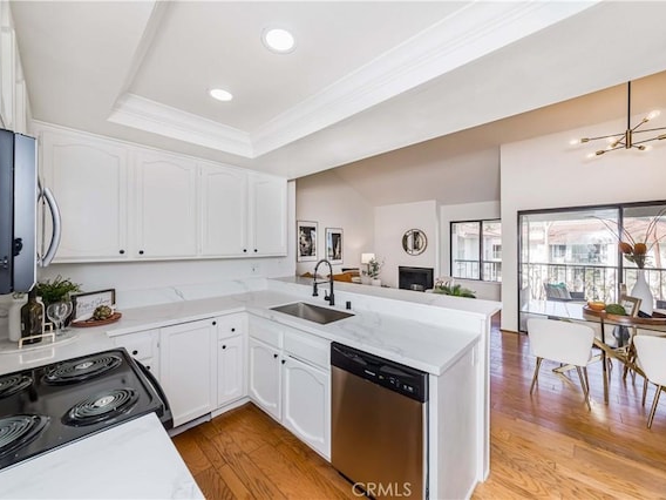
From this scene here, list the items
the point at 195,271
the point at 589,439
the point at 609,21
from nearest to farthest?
the point at 609,21
the point at 589,439
the point at 195,271

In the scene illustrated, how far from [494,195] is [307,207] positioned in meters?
3.86

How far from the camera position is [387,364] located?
4.91 ft

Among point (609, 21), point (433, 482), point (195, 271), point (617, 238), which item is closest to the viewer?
point (609, 21)

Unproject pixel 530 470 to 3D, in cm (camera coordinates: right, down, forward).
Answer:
(132, 147, 189)

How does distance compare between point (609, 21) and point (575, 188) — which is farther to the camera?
point (575, 188)

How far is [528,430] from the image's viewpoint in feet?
7.48

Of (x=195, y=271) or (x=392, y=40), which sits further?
(x=195, y=271)

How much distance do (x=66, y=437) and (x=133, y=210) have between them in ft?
6.32

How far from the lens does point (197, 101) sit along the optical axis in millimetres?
2064

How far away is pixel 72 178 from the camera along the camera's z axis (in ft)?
6.89

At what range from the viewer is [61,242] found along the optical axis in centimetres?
205

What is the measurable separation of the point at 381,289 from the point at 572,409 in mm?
2029

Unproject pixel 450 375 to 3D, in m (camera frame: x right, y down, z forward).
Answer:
(0.60, 0.64, 1.44)

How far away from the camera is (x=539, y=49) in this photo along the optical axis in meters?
1.26

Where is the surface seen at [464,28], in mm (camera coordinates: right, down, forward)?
(603, -1011, 1295)

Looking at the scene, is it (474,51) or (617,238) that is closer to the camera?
(474,51)

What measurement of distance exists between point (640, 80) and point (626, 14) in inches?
119

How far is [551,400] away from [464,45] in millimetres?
3112

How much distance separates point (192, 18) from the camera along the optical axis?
1322mm

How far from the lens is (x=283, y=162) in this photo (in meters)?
2.88

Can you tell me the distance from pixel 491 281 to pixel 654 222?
2.90 metres

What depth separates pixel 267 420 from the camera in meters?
2.39
